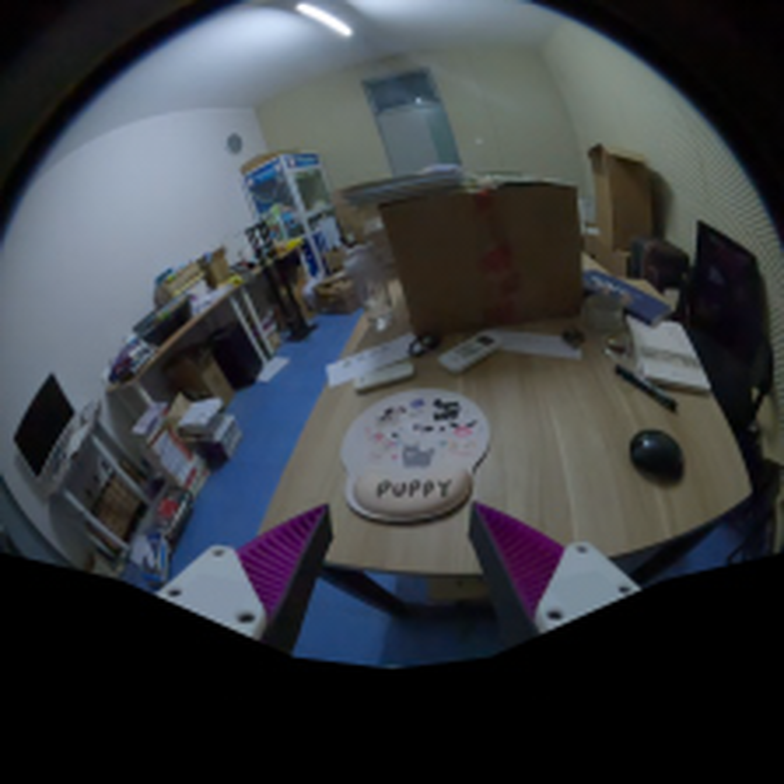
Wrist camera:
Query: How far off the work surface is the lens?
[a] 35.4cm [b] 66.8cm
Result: [a]
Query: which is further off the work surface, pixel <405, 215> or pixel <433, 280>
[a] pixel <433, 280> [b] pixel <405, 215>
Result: [b]
